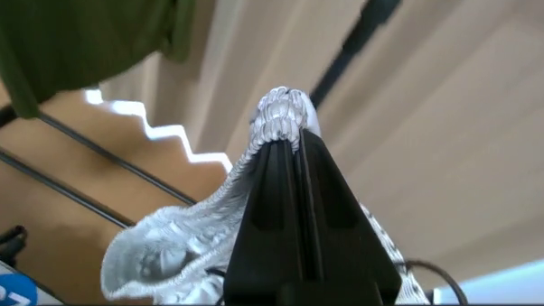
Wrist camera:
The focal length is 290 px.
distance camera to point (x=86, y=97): 0.938 m
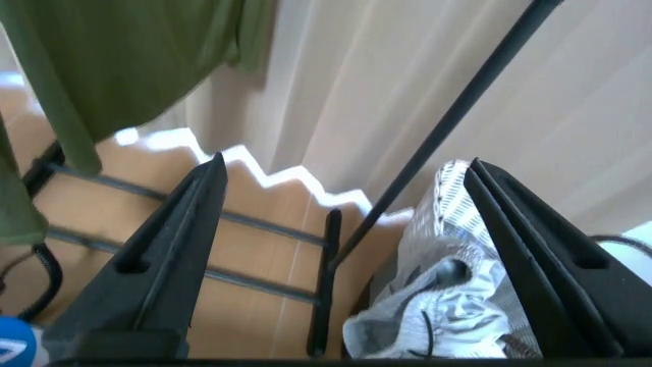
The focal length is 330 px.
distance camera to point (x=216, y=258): 0.777 m
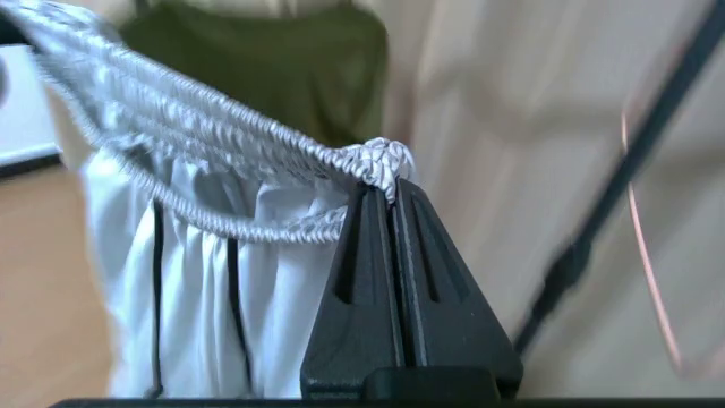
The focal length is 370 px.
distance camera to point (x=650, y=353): 0.643 m
